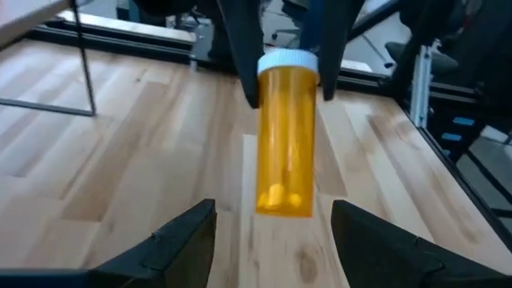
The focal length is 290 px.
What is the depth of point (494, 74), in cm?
63.9
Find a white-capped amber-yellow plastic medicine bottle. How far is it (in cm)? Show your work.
Location: (288, 72)
Endpoints: (285, 215), (288, 49)
Size in pixels = √((288 - 285)² + (215 - 49)²) = 166 px
Actual size ≈ 7.1 cm
Depth = focal length × actual size / size in pixels = 290 × 7.1 / 166 = 12.4 cm
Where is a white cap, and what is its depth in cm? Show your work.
Location: (280, 57)
Endpoints: (258, 61), (317, 60)
Size in pixels = √((317 - 258)² + (61 - 60)²) = 59 px
Actual size ≈ 2.7 cm
Depth = focal length × actual size / size in pixels = 290 × 2.7 / 59 = 13.3 cm
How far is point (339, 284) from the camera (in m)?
0.26
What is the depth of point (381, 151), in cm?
44.3
